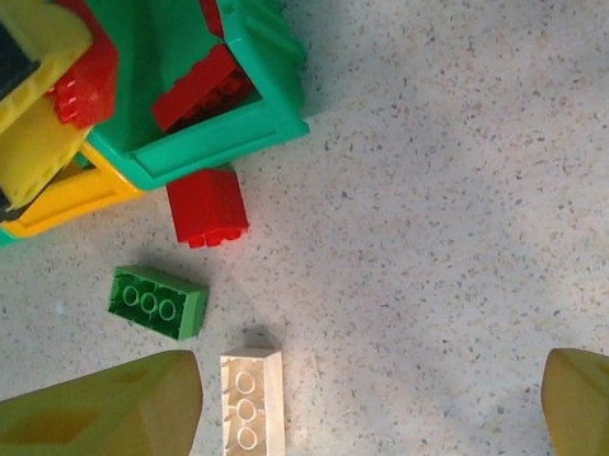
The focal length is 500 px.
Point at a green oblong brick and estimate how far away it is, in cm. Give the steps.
Position in the image: (158, 300)
Endpoints: (147, 328), (167, 272)
Apparent span = √((167 - 147)² + (328 - 272)²) = 59 px
True span ≈ 3.8 cm
Depth = focal length · true span / apparent span = 500 · 3.8 / 59 = 32.2 cm
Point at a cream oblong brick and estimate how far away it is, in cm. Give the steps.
Position in the image: (252, 409)
Endpoints: (222, 409), (282, 408)
Apparent span = √((282 - 222)² + (409 - 408)²) = 60 px
True span ≈ 3.6 cm
Depth = focal length · true span / apparent span = 500 · 3.6 / 60 = 30.0 cm
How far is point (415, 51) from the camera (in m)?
0.285
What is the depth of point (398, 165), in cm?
28.5
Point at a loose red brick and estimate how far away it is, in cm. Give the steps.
Position in the image: (210, 203)
Endpoints: (198, 172), (216, 245)
Apparent span = √((216 - 198)² + (245 - 172)²) = 75 px
True span ≈ 4.6 cm
Depth = focal length · true span / apparent span = 500 · 4.6 / 75 = 30.7 cm
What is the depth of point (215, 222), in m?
0.293
